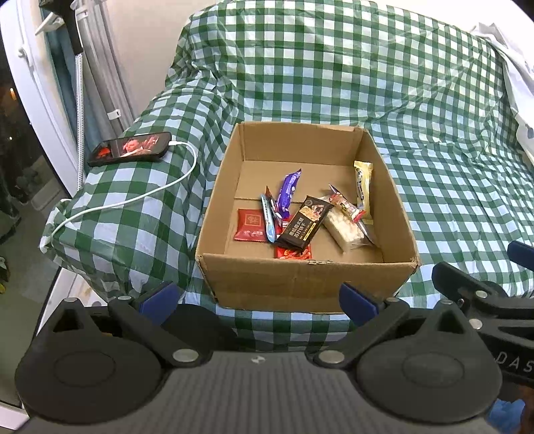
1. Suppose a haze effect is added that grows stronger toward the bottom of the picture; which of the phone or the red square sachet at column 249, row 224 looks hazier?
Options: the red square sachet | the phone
the red square sachet
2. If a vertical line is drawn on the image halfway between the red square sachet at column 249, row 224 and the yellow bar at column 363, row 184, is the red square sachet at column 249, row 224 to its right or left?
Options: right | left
left
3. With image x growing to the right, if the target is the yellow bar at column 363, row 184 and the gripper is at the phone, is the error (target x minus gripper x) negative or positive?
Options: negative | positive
positive
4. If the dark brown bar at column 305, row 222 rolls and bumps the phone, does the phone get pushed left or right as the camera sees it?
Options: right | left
left
